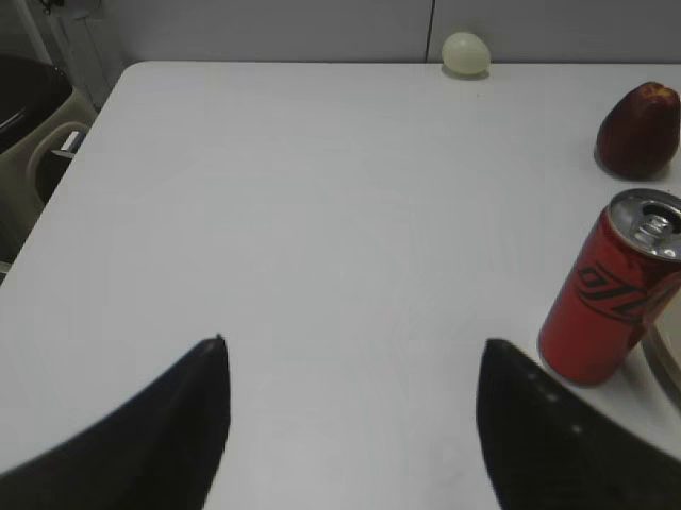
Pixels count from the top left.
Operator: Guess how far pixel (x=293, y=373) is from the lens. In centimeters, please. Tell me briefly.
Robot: Pixel (x=293, y=373) sits 37.6 centimetres from the camera.
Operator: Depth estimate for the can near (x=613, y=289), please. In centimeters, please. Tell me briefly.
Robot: Along the camera's viewing axis, the can near (x=613, y=289) is 29.3 centimetres out.
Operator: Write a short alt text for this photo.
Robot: A gripper's view of a white table with a red can and a few other items toward the right and back.
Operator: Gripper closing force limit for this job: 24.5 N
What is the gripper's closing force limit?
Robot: 24.5 N
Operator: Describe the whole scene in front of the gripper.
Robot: A mostly empty white table fills the view, with a few things along its right and far sides. There is a drink can, a dark red object shaped like a fruit, and a pale rounded object at the far edge. Two dark, blurry gripper fingers show at the bottom.
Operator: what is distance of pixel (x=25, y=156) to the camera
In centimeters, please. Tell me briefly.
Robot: The estimated depth of pixel (x=25, y=156) from the camera is 58.9 centimetres.
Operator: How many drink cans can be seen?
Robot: One
